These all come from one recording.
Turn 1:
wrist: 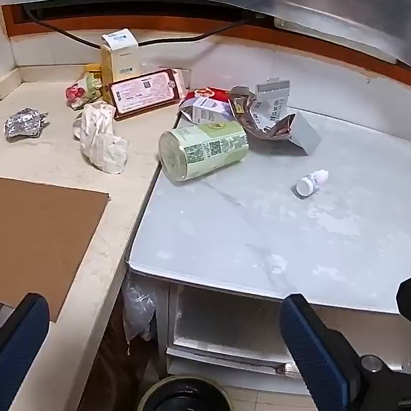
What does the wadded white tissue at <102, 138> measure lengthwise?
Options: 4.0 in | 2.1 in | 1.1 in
4.0 in
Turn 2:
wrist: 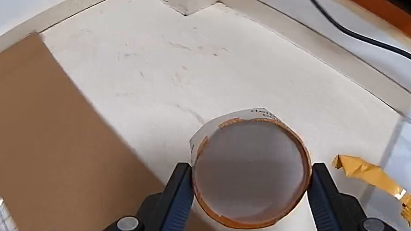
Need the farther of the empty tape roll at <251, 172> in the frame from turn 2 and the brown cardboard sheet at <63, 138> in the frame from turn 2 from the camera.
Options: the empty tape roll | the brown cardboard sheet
the brown cardboard sheet
